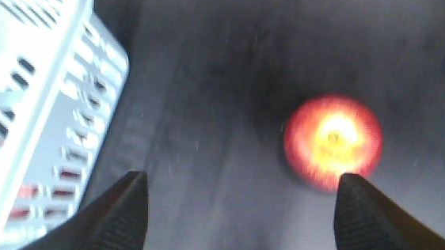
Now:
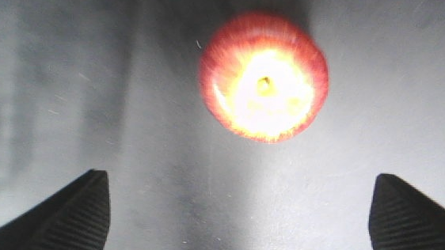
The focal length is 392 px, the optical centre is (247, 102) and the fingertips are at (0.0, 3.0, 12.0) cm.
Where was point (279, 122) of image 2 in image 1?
[344, 163]
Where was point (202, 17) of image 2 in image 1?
[285, 110]
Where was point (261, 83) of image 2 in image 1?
[331, 137]
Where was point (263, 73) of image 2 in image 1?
[333, 128]
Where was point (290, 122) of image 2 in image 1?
[353, 164]
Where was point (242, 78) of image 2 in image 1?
[318, 131]
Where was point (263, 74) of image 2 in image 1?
[333, 129]
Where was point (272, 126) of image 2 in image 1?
[339, 165]
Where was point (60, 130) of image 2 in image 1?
[174, 184]
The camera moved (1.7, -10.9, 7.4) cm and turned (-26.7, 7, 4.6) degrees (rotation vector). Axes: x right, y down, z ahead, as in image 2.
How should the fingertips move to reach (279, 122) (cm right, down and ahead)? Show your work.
In image 1: (344, 163)
Lens distortion: small
Corrected for the turn = (344, 163) rotated by (26.7, -7, -4.6) degrees = (294, -30)
Shift in y = -30 - 122 = -152 px
Pixels from centre = -30 - 102 = -132 px
Depth = (focal length * move down - pixels from centre * move ahead) / shift = (392 * (-10.9) - (-132) * 7.4) / (-152) = (-4272.8 - (-976.8)) / (-152) = -3296 / (-152) = 21.7 cm
Right of the camera = (x - centre x) * depth / focal length = (279 - 247) * 21.7 / 392 = 1.8 cm
Down from the camera = (y - centre y) * depth / focal length = (122 - 102) * 21.7 / 392 = 1.1 cm
From the fingertips = (right, down, depth) - fingertips = (1.8, 1.1, 21.7) - (0.0, 3.0, 12.0) = (1.8, -1.9, 9.7) cm
Is that point where the fingertips would close? no
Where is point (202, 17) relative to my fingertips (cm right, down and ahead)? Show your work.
In image 1: (285, 110)
Lens distortion: small
Corrected for the turn = (285, 110) rotated by (26.7, -7, -4.6) degrees = (230, -86)
Shift in y = -86 - 17 = -103 px
Pixels from centre = -86 - 102 = -188 px
Depth = (focal length * move down - pixels from centre * move ahead) / shift = (392 * (-10.9) - (-188) * 7.4) / (-103) = (-4272.8 - (-1391.2)) / (-103) = -2881.6 / (-103) = 28.0 cm
Right of the camera = (x - centre x) * depth / focal length = (202 - 247) * 28.0 / 392 = -3.2 cm
Down from the camera = (y - centre y) * depth / focal length = (17 - 102) * 28.0 / 392 = -6.1 cm
From the fingertips = (right, down, depth) - fingertips = (-3.2, -6.1, 28.0) - (0.0, 3.0, 12.0) = (-3.2, -9.1, 16.0) cm
Is that point where the fingertips would close? no
